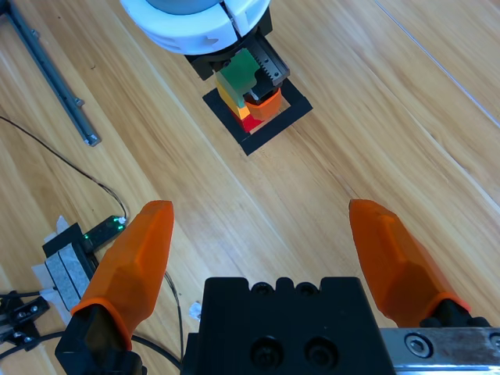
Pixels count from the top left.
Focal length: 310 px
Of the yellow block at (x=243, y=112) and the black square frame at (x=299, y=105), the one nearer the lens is the yellow block.
